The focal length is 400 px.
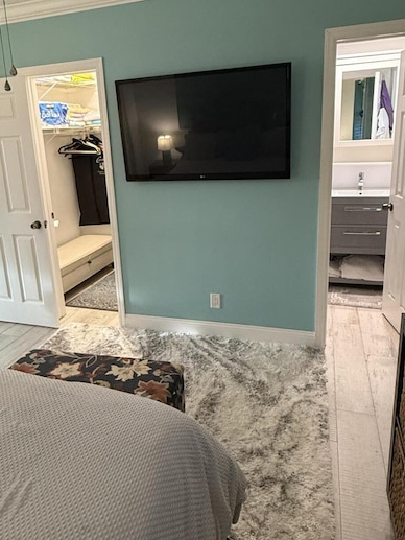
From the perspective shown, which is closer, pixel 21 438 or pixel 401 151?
pixel 21 438

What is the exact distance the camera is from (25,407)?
3.94 feet

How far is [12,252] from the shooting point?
3.35 meters

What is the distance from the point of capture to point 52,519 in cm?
87

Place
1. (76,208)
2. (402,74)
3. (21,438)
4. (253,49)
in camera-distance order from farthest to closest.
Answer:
(76,208), (402,74), (253,49), (21,438)

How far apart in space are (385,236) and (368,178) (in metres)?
0.80

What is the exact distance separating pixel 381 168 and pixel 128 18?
296 centimetres

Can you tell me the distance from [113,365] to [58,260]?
209 centimetres

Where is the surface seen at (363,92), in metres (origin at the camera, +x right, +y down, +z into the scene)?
(1.65, -1.85, 4.18)

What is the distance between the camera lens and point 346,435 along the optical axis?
89.2 inches

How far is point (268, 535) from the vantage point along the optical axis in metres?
1.72

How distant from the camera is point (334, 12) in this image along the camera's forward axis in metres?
2.37

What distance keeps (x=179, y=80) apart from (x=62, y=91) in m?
2.38

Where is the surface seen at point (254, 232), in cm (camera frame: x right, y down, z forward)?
(36, -28, 290)

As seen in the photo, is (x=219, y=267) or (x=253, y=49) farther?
(x=219, y=267)

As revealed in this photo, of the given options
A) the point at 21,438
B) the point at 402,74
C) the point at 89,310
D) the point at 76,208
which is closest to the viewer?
the point at 21,438

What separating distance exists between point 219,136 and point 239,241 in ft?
2.51

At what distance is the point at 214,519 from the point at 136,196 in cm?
229

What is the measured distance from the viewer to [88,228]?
4959 millimetres

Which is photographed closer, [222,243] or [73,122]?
[222,243]

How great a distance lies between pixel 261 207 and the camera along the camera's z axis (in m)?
2.82

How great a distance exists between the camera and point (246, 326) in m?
3.17

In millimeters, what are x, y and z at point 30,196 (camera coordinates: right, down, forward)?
(-1402, -602, 3133)
